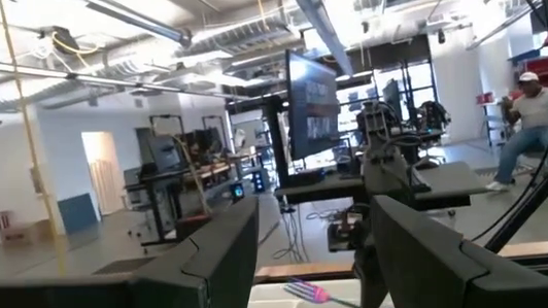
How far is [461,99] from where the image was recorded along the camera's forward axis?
5240 mm

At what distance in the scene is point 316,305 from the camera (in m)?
0.640

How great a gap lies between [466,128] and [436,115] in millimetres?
1702

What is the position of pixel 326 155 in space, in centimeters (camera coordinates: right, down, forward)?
(24.7, 0.5, 157.1)

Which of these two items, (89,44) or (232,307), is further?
(89,44)

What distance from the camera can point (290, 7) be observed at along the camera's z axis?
4.262 meters

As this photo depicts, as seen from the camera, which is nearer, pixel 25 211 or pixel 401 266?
pixel 401 266

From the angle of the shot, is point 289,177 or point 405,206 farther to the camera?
point 289,177

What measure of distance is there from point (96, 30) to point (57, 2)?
4.556ft

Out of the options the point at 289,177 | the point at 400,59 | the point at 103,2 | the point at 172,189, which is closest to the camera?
the point at 289,177

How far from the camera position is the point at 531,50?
4926 mm

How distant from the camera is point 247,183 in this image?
220.89 inches

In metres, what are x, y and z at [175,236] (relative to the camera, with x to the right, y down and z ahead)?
(-1.282, 1.079, 4.432)

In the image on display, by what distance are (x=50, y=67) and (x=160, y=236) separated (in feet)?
9.172

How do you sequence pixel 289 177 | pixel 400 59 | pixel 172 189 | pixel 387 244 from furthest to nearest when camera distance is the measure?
pixel 400 59
pixel 172 189
pixel 289 177
pixel 387 244

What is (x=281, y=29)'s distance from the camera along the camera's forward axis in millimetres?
4498

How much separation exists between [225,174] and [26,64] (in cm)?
308.5

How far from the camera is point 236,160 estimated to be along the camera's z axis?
18.309ft

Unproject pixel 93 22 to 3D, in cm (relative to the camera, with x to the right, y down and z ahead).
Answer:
(-223.4, -163.2, 421.8)

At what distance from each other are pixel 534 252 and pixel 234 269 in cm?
87.4

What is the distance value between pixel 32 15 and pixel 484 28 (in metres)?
6.217

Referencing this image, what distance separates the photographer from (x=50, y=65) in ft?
15.593

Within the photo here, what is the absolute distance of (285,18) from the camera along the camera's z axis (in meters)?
4.375
